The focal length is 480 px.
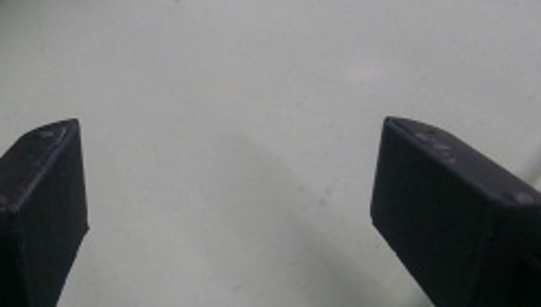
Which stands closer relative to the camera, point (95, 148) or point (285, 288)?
point (285, 288)

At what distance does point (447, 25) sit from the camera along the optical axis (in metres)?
0.183

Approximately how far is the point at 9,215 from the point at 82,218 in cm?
3.4

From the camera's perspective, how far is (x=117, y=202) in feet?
0.552

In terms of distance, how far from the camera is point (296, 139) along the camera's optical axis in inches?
6.64

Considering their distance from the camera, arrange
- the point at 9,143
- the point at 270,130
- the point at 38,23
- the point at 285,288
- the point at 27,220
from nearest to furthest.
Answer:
the point at 27,220 < the point at 285,288 < the point at 270,130 < the point at 9,143 < the point at 38,23

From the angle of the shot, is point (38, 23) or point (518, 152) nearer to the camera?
point (518, 152)

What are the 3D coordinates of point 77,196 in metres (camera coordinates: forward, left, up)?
(0.094, 0.040, -0.009)

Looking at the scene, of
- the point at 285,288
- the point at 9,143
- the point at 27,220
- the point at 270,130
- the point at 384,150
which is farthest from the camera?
the point at 9,143

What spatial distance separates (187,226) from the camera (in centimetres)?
15.8

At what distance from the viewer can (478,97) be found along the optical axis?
164 mm

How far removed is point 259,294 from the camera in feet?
0.465

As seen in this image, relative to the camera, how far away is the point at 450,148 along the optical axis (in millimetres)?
93

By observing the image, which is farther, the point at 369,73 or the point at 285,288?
the point at 369,73

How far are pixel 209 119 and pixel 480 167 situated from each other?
0.369ft

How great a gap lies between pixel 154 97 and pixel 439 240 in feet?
0.442

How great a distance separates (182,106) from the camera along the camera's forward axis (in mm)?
187

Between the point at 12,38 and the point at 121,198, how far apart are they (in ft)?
0.427

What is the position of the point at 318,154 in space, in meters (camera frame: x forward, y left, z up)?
(0.164, -0.015, 0.000)

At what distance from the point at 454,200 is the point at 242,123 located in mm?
102

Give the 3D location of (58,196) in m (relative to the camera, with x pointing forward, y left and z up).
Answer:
(0.083, 0.039, -0.008)

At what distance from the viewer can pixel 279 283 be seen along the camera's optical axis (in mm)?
142

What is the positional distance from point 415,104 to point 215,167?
2.76 inches
